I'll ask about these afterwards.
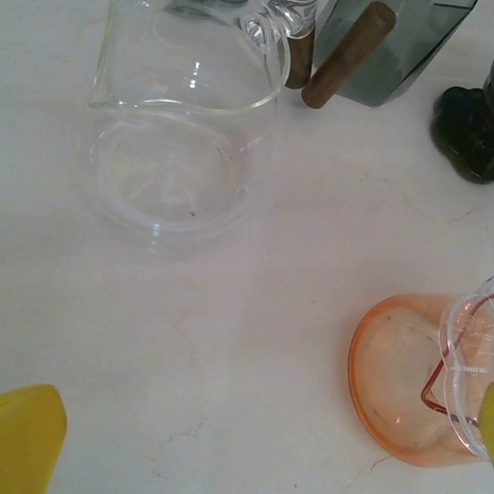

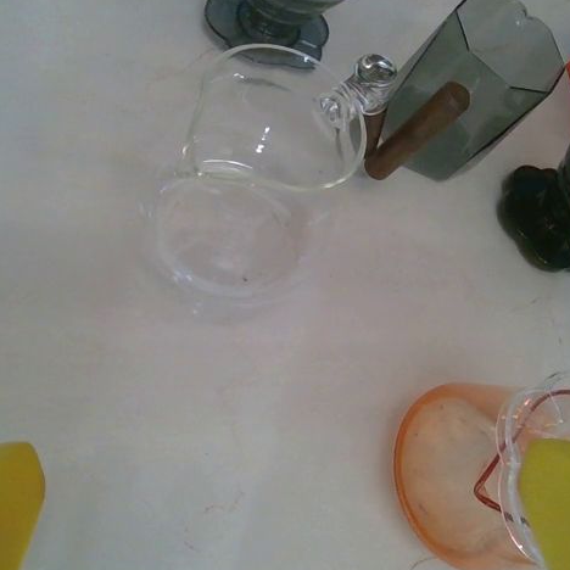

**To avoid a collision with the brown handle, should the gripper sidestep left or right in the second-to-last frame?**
left

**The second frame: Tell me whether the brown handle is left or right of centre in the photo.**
right

